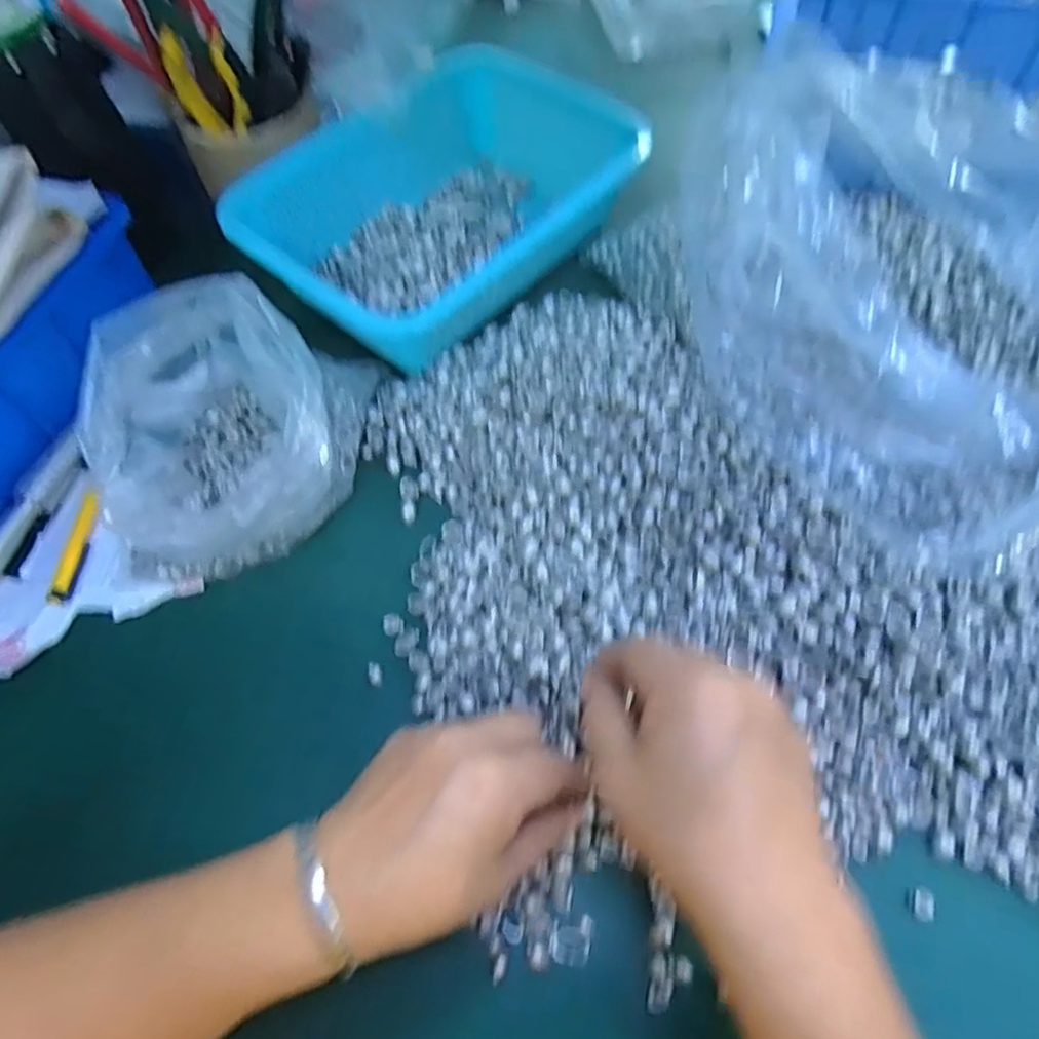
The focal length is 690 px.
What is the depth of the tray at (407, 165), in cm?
49.8
